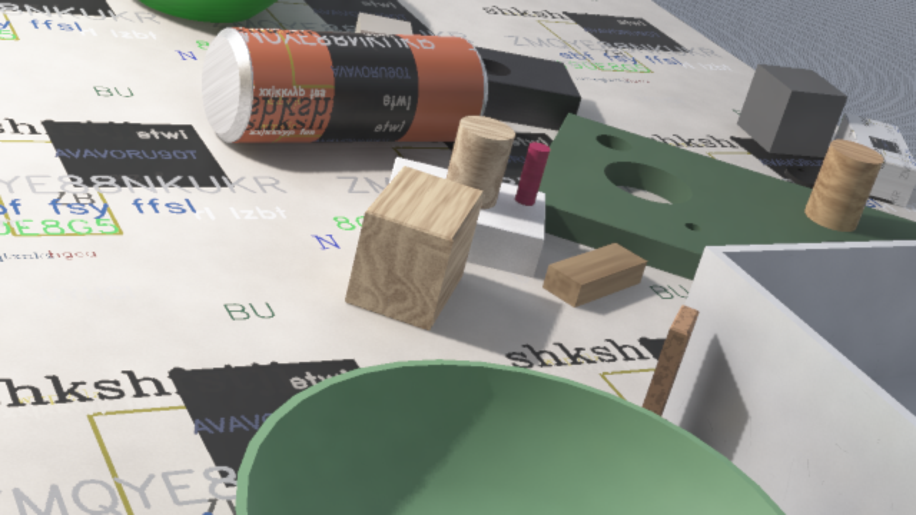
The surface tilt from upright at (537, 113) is 0 deg.
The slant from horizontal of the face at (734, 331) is 90 deg.
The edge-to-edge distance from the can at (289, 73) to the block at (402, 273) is 86 millimetres.
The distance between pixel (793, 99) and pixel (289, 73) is 321 millimetres.
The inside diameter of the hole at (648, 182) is 46 millimetres.
